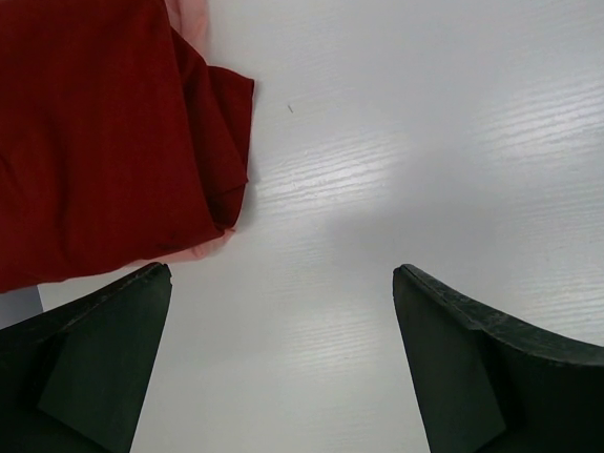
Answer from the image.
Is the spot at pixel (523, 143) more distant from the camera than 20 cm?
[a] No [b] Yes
[b]
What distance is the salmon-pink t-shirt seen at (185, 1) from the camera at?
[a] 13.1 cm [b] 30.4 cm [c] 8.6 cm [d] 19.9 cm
[b]
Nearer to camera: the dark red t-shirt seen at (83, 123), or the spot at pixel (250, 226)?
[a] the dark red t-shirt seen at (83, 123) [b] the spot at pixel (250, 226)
[a]
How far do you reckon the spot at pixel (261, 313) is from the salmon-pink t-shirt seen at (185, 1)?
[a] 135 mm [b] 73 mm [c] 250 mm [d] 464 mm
[c]
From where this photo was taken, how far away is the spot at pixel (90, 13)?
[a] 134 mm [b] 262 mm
[b]
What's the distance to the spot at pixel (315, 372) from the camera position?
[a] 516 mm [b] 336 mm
[b]
